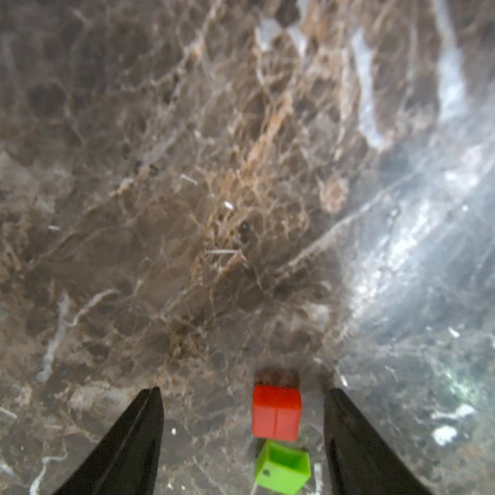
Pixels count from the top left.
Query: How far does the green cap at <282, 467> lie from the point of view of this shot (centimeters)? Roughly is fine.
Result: 11 cm
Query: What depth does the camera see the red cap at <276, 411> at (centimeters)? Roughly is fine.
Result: 9 cm
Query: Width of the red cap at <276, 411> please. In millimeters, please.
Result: 16 mm
